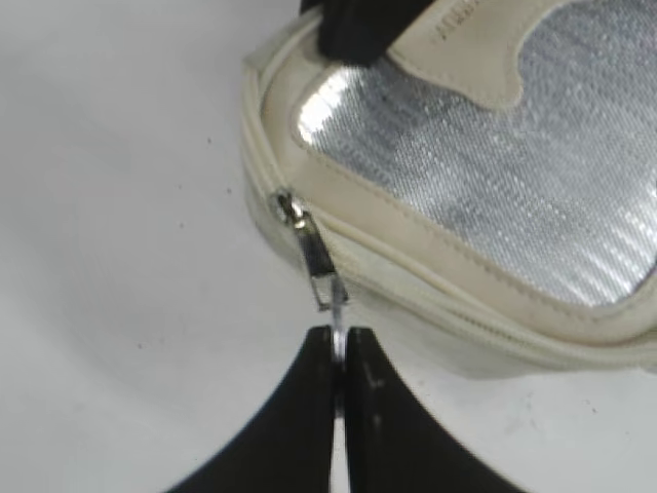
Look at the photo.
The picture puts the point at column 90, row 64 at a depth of 28 cm.
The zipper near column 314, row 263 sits 13 cm from the camera.
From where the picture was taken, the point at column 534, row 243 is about 14 cm away.
